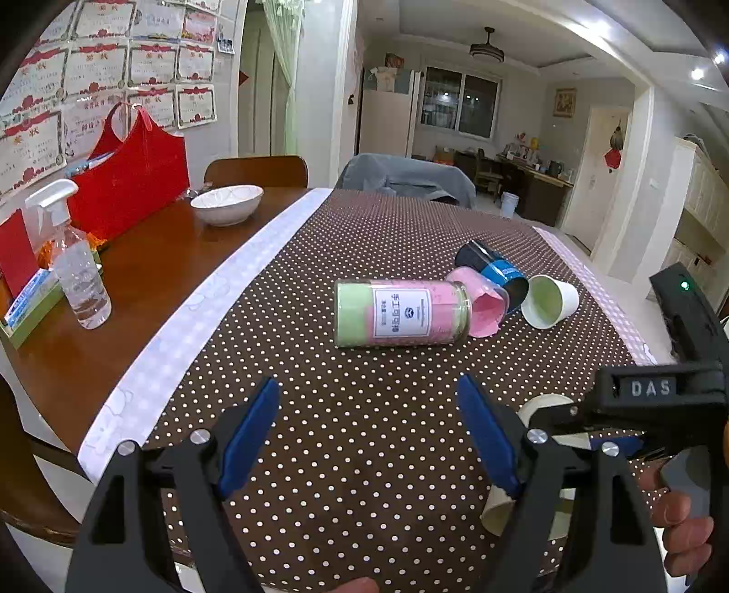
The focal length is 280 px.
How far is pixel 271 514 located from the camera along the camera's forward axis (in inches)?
5.66

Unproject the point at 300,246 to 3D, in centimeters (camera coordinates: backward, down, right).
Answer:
(-46.9, -8.6, -10.8)

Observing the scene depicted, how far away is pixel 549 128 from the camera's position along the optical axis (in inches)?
135.32

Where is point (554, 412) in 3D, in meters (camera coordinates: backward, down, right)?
(-0.122, 0.065, 0.107)

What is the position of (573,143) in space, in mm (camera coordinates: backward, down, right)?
(-2863, -2311, 3104)

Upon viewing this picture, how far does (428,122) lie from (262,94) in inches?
137.59

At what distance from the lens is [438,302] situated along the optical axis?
264mm

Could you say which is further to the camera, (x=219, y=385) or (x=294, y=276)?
(x=294, y=276)

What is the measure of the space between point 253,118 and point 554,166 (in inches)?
152.89

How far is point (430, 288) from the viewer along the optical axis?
27.2 centimetres

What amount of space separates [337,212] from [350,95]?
2463 millimetres

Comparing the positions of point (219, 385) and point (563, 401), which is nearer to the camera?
point (563, 401)

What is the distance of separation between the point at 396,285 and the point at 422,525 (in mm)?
212

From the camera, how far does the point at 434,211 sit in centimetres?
69.0

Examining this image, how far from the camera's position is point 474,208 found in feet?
3.18

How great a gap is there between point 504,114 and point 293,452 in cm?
562.3

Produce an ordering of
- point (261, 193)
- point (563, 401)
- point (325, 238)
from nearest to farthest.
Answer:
1. point (563, 401)
2. point (325, 238)
3. point (261, 193)

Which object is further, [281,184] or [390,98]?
[390,98]

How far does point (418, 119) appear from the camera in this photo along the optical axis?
4.25 m

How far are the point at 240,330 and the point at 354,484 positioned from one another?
0.671 ft

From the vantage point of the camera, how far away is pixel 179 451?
0.194ft

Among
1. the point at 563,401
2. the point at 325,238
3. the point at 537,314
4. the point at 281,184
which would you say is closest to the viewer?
the point at 563,401

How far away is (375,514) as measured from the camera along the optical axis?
152 millimetres
